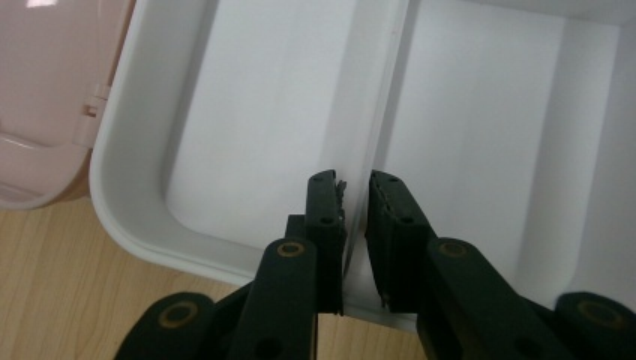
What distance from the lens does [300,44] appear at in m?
0.10

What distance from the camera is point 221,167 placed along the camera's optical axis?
0.324ft

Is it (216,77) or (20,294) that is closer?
(216,77)

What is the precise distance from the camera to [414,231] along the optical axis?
0.231 feet

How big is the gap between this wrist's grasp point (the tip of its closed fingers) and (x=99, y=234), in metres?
0.20

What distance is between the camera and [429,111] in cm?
9.6

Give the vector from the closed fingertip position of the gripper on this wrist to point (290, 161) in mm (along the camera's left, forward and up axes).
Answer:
(18, -16, 13)

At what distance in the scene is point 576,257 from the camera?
89mm

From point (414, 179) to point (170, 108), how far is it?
0.247 feet

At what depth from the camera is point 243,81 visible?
0.329 ft

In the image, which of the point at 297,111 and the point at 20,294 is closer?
the point at 297,111

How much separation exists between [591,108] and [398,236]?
71mm

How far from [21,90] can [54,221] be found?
0.458ft

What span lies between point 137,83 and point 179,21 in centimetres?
2.3

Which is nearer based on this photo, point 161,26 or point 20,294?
point 161,26

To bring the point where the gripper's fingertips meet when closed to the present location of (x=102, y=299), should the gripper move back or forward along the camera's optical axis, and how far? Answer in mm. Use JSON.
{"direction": "forward", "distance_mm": 110}

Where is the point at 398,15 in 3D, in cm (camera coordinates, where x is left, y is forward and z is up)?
(-2.4, 9.6, 4.9)

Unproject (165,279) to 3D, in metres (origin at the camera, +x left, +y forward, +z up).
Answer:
(0.104, 0.222, -0.068)

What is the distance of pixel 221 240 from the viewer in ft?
0.31

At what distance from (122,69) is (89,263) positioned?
20.3cm

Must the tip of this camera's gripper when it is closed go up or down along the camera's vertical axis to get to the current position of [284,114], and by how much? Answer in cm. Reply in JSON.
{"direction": "up", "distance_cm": 2.7}

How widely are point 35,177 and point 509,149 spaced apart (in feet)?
0.49

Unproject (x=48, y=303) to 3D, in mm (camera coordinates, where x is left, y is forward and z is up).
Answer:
(189, 227, -87)

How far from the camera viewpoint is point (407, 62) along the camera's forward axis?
0.10m

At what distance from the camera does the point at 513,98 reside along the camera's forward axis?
0.09 m
